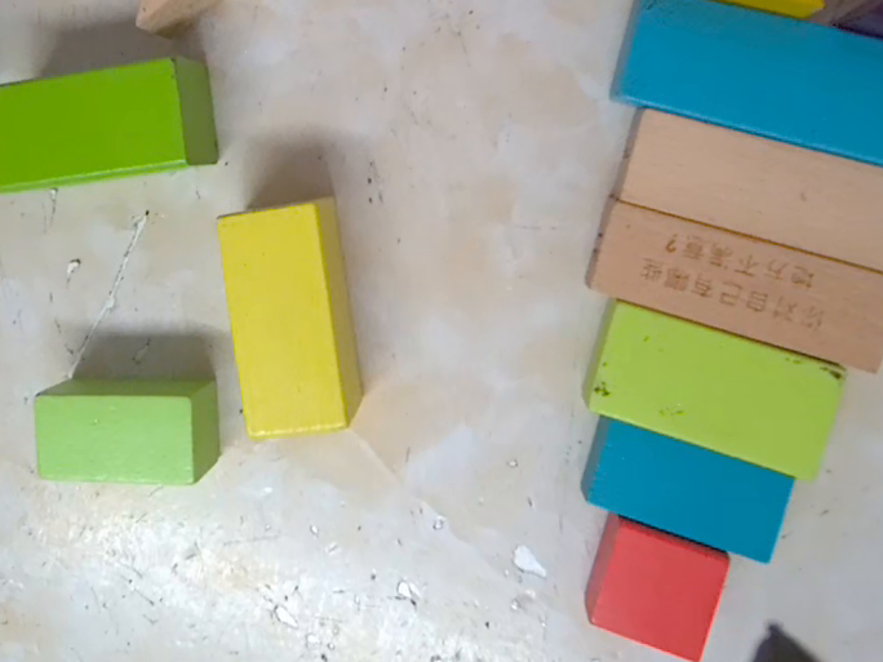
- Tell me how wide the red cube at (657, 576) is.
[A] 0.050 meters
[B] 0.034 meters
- B
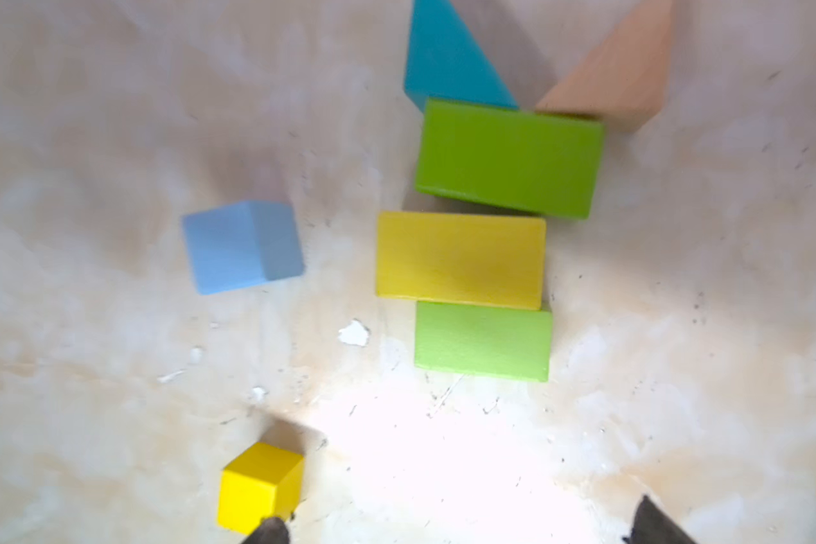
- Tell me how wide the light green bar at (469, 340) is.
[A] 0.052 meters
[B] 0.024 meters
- B
